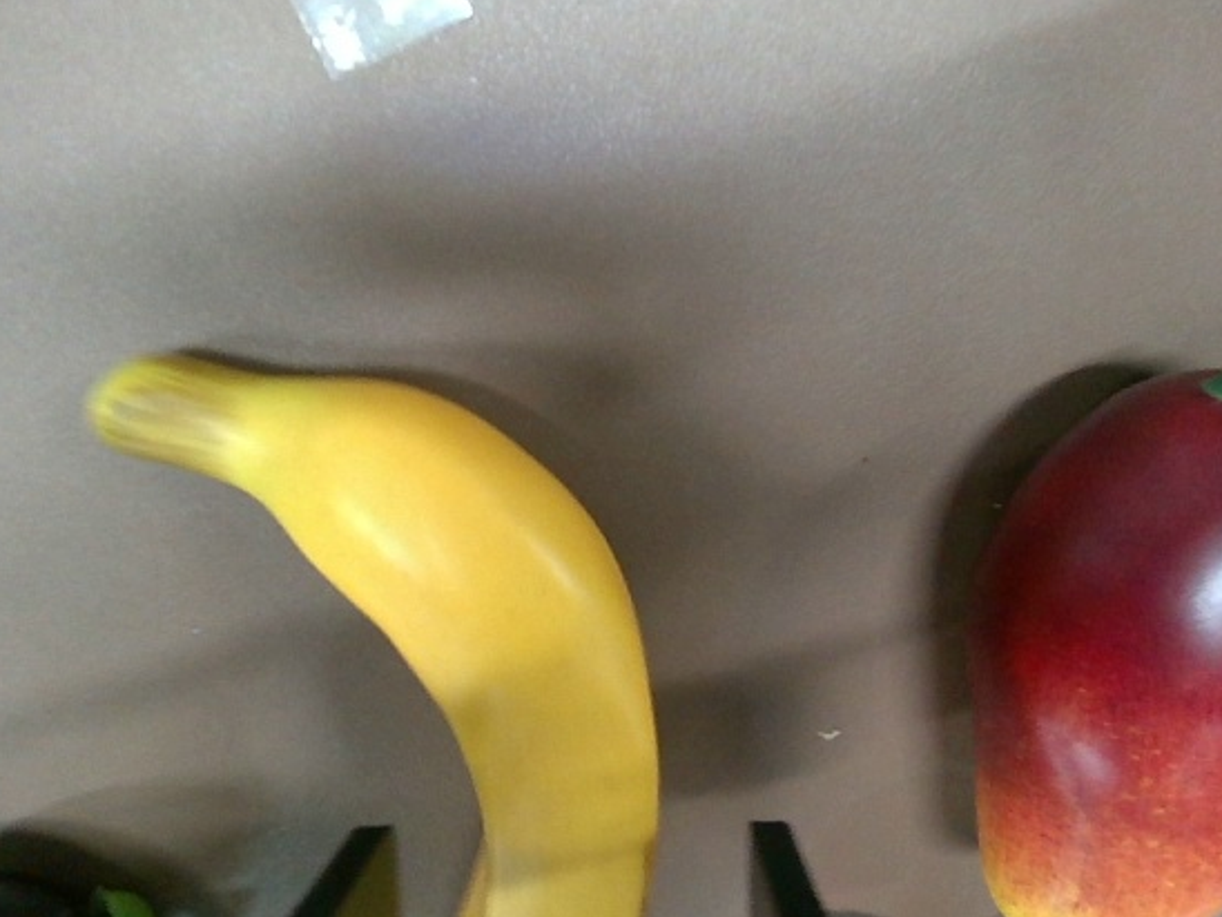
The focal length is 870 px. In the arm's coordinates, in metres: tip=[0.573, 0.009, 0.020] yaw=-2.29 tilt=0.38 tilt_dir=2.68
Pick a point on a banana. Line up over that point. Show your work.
Banana: pixel (491, 619)
Where the gripper would land: (574, 863)
Gap right in the image ≈ -0.010 m
Gap up in the image ≈ 0.060 m
Image right, in the arm's axes = (cos(yaw), sin(yaw)) = (cos(-2.29), sin(-2.29)) = (-0.659, -0.752)
Image up, in the arm's axes = (-sin(yaw), cos(yaw)) = (0.752, -0.659)
Move = gap right · image right + gap up · image up = -0.010 · (-0.659, -0.752) + 0.060 · (0.752, -0.659) = (0.052, -0.032) m
New position = tip + move = (0.573, 0.009) + (0.052, -0.032) = (0.625, -0.023) m
Distance to move = √(0.052² + (-0.032)²) = 0.061 m
Lined up to begin with (within 0.02 m)? 0.061 ≥ 0.02, so no
